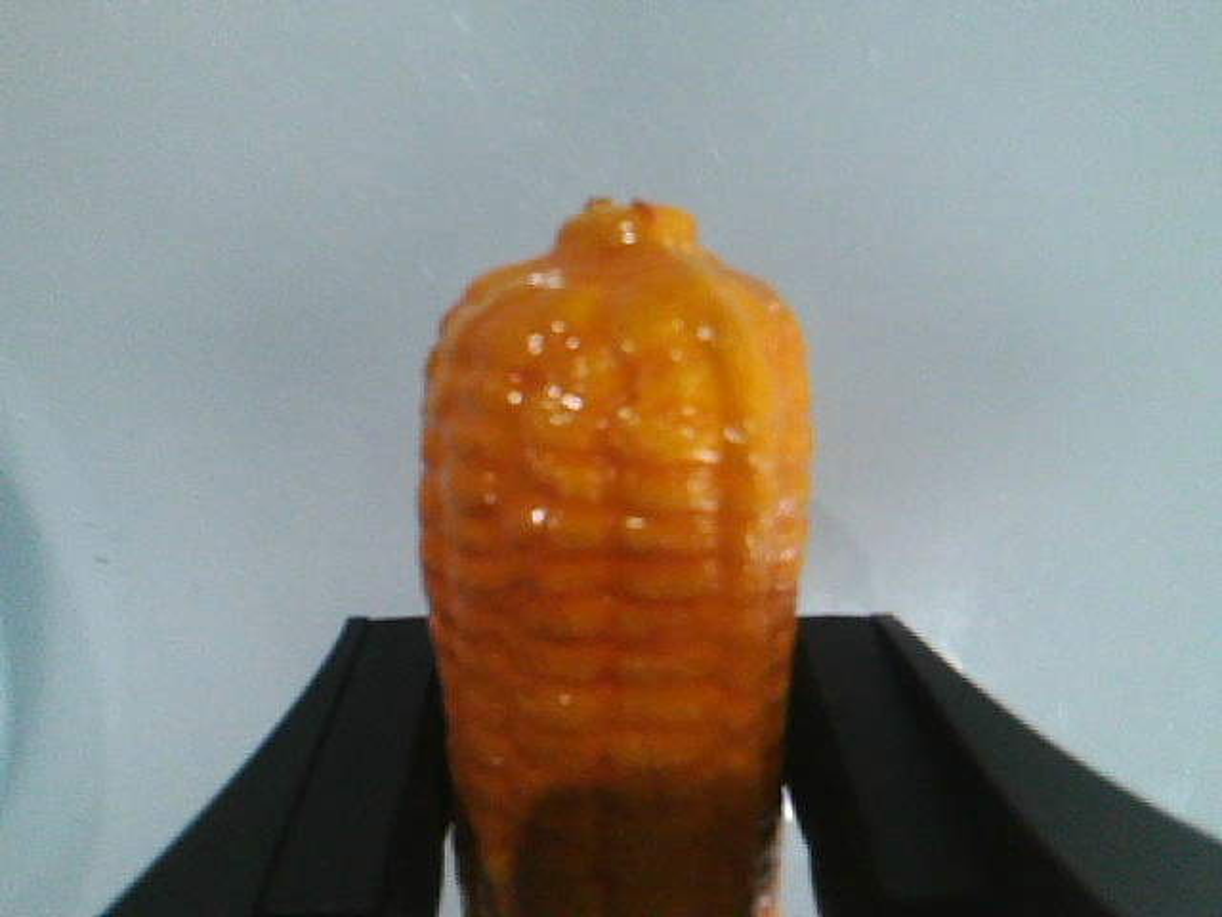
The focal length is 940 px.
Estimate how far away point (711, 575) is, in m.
0.088
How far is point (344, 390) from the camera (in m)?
0.181
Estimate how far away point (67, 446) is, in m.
0.190
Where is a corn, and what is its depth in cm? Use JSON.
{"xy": [621, 444], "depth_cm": 8.4}
